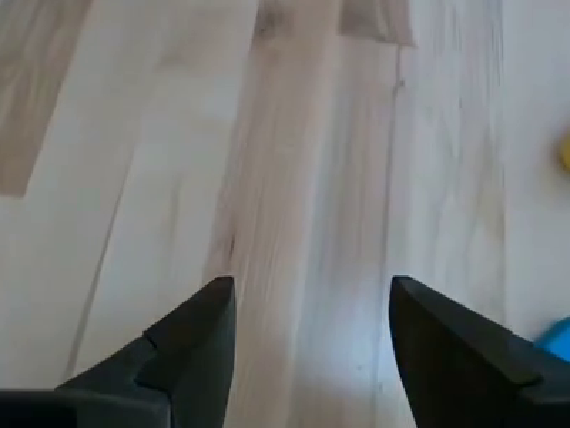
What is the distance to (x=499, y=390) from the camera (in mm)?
63

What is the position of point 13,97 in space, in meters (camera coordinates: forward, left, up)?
(0.220, 0.132, 0.057)

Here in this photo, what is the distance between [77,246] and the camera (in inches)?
7.80

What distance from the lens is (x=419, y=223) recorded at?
213mm

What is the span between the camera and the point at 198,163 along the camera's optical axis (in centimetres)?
21.5

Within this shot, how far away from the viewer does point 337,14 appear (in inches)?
9.80

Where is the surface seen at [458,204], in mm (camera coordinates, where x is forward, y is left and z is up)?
(217, -80, 4)

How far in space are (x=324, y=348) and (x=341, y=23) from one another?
0.547ft

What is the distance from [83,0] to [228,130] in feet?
0.361

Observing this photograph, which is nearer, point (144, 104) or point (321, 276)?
point (321, 276)

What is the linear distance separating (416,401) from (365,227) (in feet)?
0.408

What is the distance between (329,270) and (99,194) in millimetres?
109

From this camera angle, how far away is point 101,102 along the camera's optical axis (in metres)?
0.222

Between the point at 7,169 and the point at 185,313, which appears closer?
the point at 185,313

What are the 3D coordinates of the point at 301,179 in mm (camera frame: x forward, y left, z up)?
(216, -7, 16)

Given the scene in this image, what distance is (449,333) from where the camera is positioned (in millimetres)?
76

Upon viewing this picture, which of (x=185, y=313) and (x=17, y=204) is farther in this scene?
(x=17, y=204)

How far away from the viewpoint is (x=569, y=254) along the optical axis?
0.212 m

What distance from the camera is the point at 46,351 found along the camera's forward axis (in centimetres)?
18.3

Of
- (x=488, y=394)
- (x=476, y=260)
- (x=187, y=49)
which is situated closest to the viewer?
(x=488, y=394)

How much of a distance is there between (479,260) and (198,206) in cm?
12.8

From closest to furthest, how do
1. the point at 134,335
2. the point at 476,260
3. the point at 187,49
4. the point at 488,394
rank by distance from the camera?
the point at 488,394, the point at 134,335, the point at 476,260, the point at 187,49

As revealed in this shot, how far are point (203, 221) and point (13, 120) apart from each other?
0.346 feet
